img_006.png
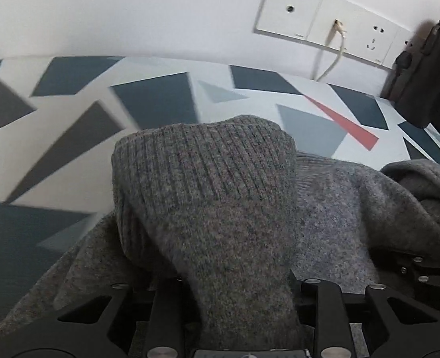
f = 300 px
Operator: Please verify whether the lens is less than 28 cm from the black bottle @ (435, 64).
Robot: no
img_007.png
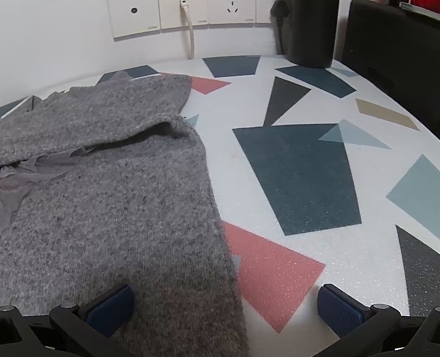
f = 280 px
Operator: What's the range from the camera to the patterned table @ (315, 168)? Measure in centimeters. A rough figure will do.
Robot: 24 cm from the camera.
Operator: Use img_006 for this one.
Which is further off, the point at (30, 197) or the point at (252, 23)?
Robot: The point at (252, 23) lies farther out.
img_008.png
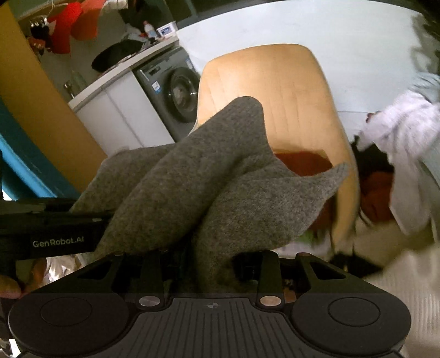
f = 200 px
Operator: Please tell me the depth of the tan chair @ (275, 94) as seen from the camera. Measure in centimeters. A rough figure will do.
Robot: It's roughly 59 cm from the lens.
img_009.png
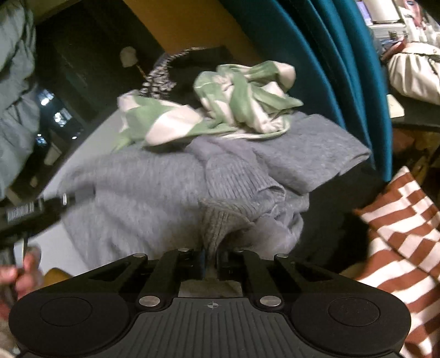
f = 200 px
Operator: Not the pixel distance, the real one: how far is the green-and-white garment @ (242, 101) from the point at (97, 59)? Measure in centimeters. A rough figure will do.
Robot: Around 181 cm.
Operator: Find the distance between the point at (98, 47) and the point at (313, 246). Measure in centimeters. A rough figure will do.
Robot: Just about 199 cm.
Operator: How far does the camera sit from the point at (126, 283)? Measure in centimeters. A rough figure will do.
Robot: 6 cm from the camera.
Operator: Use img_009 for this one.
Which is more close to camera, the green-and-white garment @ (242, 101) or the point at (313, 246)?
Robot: Pretty sure it's the point at (313, 246).
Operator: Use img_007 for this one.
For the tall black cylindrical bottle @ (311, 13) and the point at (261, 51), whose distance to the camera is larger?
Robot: The point at (261, 51), I'd say.
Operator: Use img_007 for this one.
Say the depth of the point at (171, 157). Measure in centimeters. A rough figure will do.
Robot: It's about 23 cm away.
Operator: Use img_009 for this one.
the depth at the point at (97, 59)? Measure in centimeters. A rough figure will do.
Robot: Around 133 cm.
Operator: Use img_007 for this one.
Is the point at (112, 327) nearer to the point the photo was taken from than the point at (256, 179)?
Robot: yes
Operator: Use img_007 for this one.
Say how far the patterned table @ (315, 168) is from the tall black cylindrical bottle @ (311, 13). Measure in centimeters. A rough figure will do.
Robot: Around 32 cm.
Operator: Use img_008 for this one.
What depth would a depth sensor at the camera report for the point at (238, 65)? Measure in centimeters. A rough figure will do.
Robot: It's about 60 cm away.
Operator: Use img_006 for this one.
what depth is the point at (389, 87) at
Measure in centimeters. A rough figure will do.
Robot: The depth is 49 cm.
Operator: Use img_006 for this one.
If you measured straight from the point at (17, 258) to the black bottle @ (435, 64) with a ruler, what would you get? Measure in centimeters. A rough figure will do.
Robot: 62 cm or so.
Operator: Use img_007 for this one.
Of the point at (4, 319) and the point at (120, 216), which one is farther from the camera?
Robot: The point at (120, 216) is the more distant one.
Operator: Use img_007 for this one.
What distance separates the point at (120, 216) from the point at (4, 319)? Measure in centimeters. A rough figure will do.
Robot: Looks like 13 cm.
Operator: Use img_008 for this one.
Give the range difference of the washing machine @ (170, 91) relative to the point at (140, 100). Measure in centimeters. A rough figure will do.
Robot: Something like 21 cm.
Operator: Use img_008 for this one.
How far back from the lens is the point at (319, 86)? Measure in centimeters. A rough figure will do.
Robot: Approximately 50 cm.
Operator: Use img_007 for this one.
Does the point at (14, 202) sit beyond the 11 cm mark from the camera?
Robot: yes
